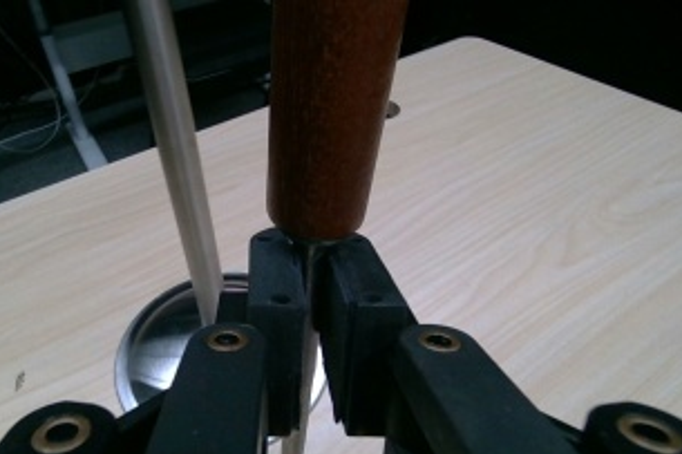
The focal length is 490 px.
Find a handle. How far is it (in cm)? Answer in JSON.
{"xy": [336, 36], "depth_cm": 7.4}
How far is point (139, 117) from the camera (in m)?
1.76
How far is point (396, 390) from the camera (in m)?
0.08
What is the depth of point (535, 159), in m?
0.48
